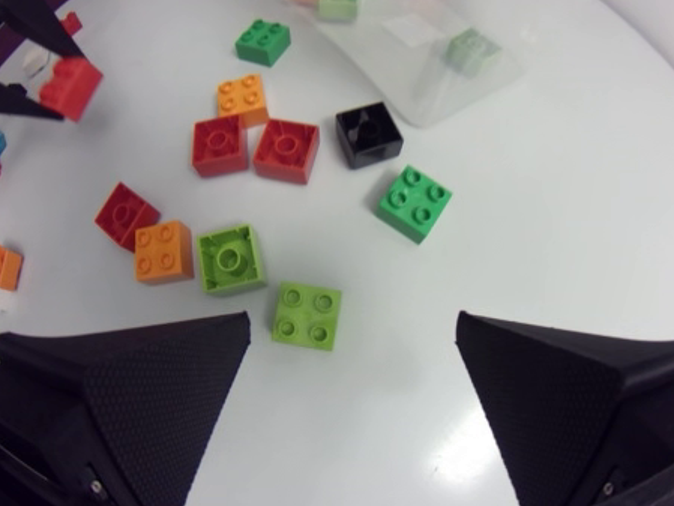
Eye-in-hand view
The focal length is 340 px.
The black brick at 368,131 and the lime brick at 306,314 sit about 11.2 centimeters from each other.
A gripper closing on the lime brick at 306,314 needs an opening of about 3.2 centimeters.
In this photo, of the black brick at 368,131 and the orange brick at 164,251, the one closer to the camera is the orange brick.
The lime brick at 306,314 lies at roughly 16.6 centimeters from the camera.
Along the camera's viewing axis, the green brick at 415,200 is 18.8 centimeters out.
